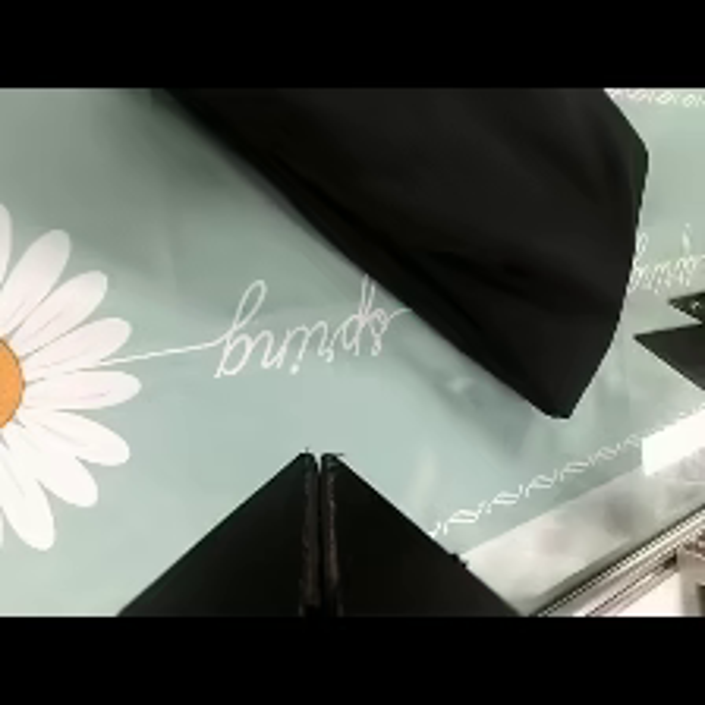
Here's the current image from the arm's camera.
I want to know how far the spot at (x=590, y=221) is from the camera. Use centimeters.
43.4
Which one is closer to the lens, the spot at (x=319, y=253) or the spot at (x=102, y=328), in this image?
spot at (x=102, y=328)
Estimate the camera's range to the spot at (x=199, y=313). Use centimeters.
29.5
